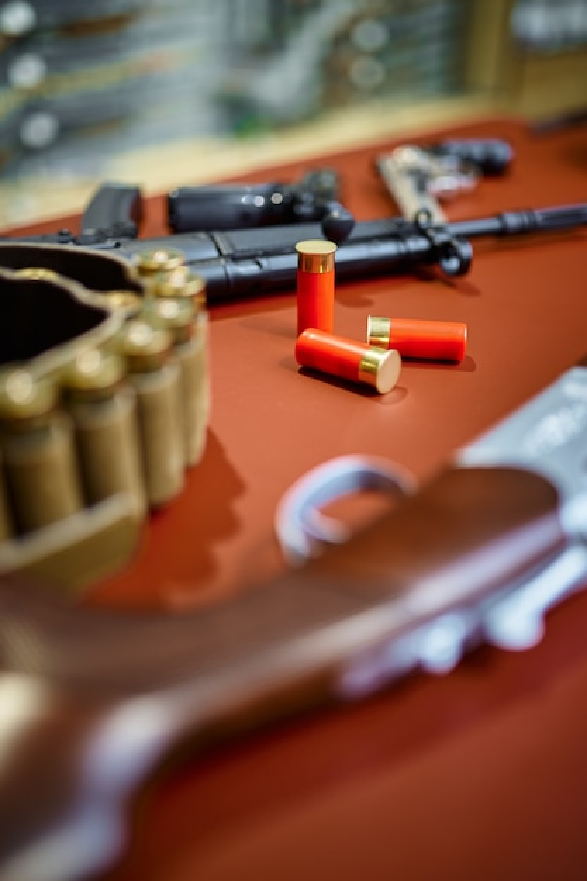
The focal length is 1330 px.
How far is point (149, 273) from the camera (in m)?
0.560
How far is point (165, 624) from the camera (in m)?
0.421
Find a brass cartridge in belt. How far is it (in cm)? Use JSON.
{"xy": [187, 349], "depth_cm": 51.6}
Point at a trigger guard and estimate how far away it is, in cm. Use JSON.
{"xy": [325, 490], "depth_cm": 49.8}
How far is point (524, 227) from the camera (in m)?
0.808
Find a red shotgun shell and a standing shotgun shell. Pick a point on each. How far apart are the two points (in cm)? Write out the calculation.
Red shotgun shell: at (348, 359), depth ≈ 61.1 cm
Standing shotgun shell: at (104, 427), depth ≈ 47.1 cm
Difference in the image plane ≈ 9.7 cm
Depth difference = 61.1 − 47.1 = 14.0 cm
Total distance = √(difference in the image plane² + depth difference²) = √(9.7² + 14.0²) = 17.0 cm
